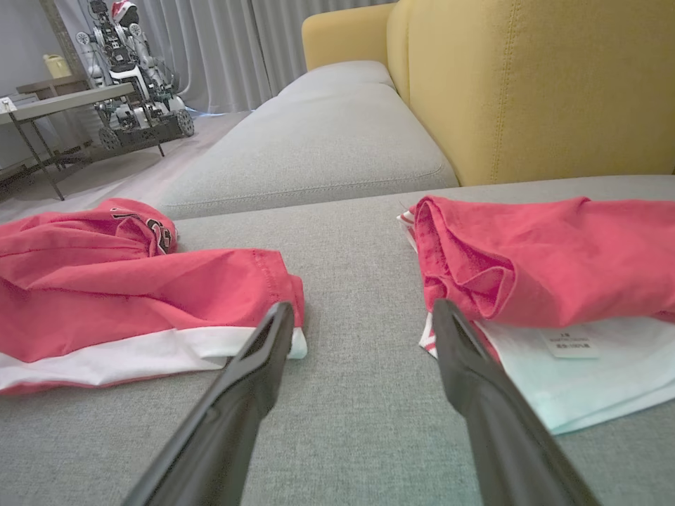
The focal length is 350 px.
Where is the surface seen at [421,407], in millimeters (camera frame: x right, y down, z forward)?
(43, 78, 168)

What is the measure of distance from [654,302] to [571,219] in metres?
0.086

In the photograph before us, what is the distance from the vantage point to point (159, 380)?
21.0 cm

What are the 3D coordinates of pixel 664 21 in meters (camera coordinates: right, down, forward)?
(0.399, -0.285, 0.401)

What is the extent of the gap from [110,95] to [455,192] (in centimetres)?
227.1

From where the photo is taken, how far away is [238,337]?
0.604ft

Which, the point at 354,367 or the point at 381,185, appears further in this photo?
the point at 381,185

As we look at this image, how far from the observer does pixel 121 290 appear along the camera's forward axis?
9.22 inches

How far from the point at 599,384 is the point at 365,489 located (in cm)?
12.2

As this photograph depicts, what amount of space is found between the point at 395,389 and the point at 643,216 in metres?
0.217

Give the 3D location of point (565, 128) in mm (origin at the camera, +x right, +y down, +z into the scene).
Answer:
(320, -174, 477)

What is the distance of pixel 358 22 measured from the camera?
2488mm

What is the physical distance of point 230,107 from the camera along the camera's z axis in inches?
148.27

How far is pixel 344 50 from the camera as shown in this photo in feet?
8.531

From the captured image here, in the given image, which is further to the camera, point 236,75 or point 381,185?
point 236,75

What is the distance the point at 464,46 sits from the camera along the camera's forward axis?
57.6 cm

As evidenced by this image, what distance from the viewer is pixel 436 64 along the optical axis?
811 millimetres

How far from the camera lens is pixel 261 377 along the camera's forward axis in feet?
0.260

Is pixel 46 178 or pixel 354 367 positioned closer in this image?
pixel 354 367

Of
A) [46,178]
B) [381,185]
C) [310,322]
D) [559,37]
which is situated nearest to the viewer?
[310,322]

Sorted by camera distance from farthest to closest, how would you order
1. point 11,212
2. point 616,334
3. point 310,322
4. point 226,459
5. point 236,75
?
point 236,75 > point 11,212 > point 310,322 > point 616,334 > point 226,459

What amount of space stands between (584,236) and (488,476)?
20.8 centimetres

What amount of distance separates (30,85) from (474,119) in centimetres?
314.0
